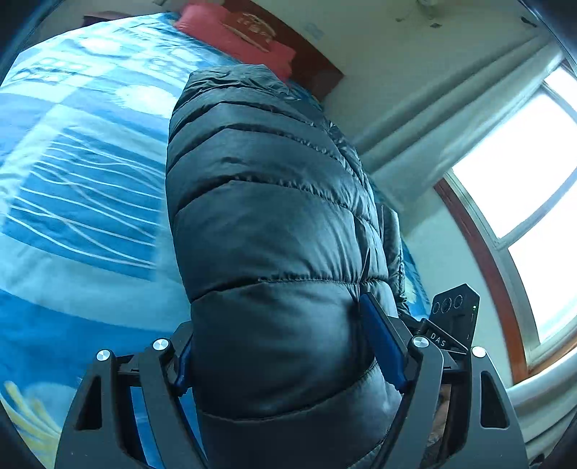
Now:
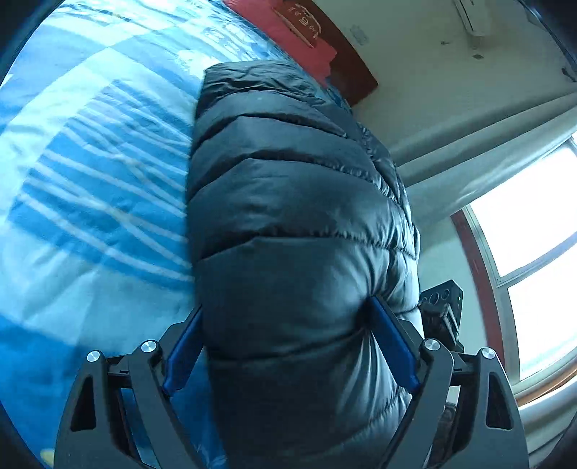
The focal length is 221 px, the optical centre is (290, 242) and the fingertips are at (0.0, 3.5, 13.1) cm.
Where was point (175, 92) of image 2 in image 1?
[109, 126]
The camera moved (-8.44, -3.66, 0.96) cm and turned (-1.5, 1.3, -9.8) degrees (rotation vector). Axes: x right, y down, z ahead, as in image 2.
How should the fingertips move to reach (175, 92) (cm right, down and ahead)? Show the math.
Match in image 1: (109, 126)
Lens distortion: too large to triangulate
Depth by eye ~ 15.8 cm
Right of the camera ~ -11.4 cm
Down from the camera ~ -14.8 cm
Offset = (right, down, depth) - fingertips = (-11.4, -14.8, 15.8) - (0.0, 3.5, 13.1) = (-11.4, -18.3, 2.7) cm
Between the fingers? no
